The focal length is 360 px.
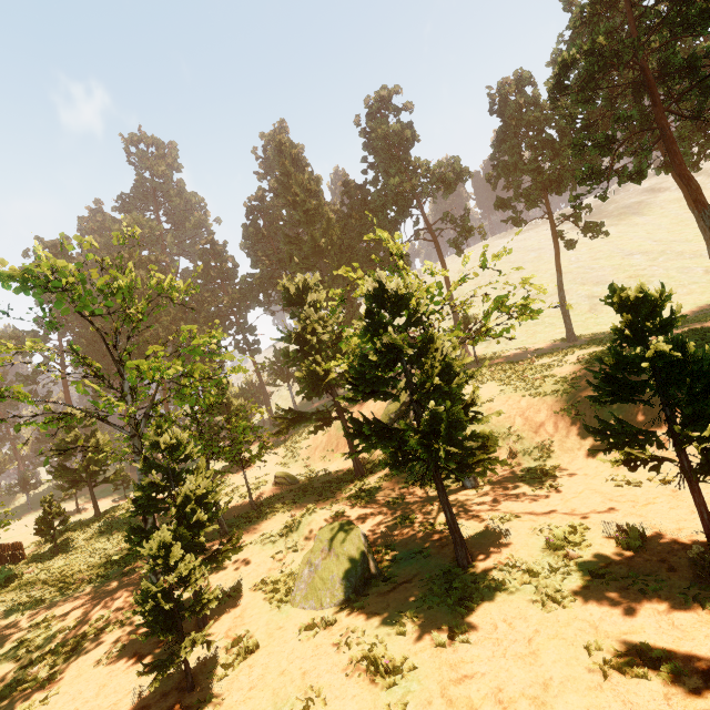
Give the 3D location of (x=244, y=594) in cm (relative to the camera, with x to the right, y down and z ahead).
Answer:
(-375, 813, 1207)

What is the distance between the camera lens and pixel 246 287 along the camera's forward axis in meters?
47.6

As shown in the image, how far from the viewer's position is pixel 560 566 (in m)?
8.73

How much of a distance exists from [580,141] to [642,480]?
16856 mm

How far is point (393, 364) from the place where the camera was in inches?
441

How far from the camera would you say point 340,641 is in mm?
8328

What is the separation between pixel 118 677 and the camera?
9562mm

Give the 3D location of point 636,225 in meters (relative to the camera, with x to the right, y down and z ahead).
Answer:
(53.37, -24.53, 67.38)

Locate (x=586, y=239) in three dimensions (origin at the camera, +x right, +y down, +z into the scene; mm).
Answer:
(43736, -21921, 67125)

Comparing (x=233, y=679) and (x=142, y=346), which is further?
(x=142, y=346)

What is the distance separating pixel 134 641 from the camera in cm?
1105

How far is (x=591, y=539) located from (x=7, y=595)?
80.9 feet

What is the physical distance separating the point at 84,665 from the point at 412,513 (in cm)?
1147

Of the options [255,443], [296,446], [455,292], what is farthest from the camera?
[455,292]

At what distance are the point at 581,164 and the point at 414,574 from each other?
35.2 meters

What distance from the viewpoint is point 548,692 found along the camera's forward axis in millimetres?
5793

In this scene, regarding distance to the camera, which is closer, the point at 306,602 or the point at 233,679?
the point at 233,679

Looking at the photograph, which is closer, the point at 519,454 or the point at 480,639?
the point at 480,639

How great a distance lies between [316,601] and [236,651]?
2.28 m

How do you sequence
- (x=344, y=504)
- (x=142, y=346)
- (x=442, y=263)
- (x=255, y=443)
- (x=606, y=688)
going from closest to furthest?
(x=606, y=688) → (x=344, y=504) → (x=442, y=263) → (x=255, y=443) → (x=142, y=346)

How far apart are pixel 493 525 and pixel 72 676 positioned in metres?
13.3

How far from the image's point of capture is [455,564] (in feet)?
33.8

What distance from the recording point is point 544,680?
19.8 ft
